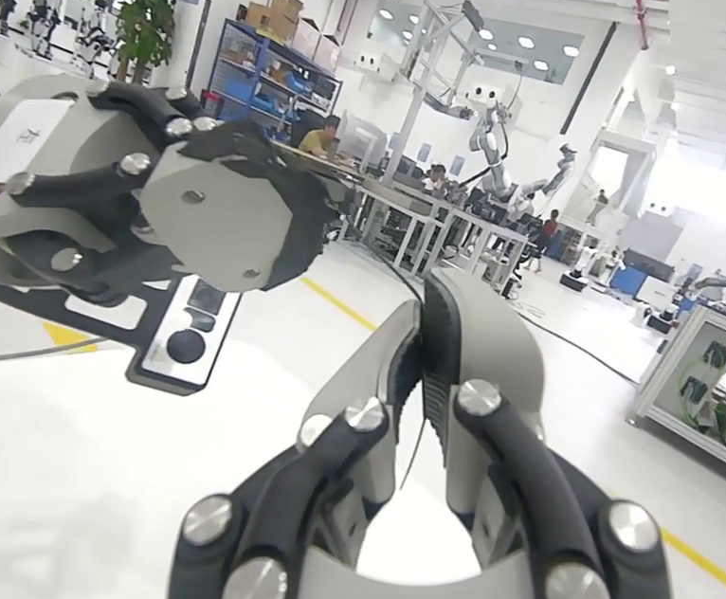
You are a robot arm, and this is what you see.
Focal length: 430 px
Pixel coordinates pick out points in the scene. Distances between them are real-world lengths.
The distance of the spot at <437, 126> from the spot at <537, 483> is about 5.07 m.
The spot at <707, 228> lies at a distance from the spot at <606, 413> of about 4.27 m.
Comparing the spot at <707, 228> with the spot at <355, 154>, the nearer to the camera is the spot at <355, 154>.
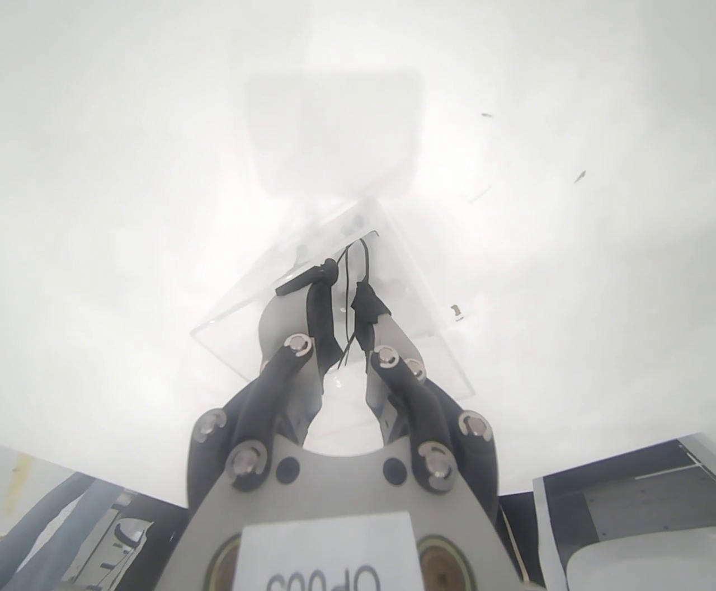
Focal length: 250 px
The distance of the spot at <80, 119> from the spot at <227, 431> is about 0.15 m.
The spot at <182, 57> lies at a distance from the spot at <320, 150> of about 0.06 m.
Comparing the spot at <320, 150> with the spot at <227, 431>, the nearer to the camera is the spot at <227, 431>.
